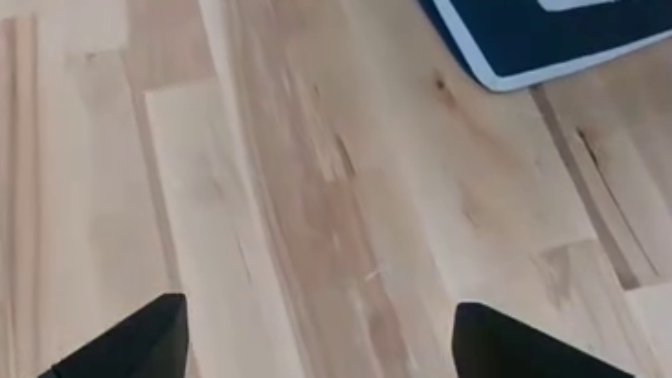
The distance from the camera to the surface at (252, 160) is 0.332 m.
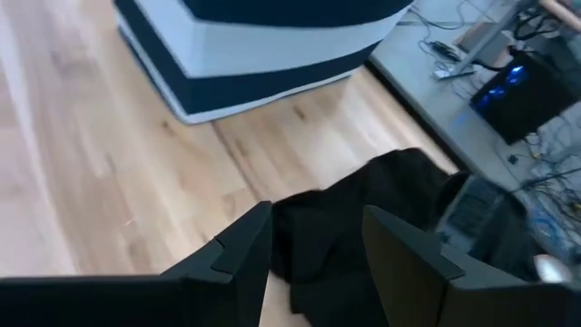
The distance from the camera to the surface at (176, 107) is 0.348 m.
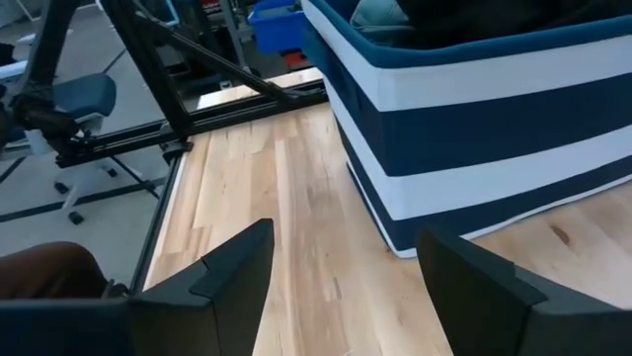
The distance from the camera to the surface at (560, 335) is 0.052 m.
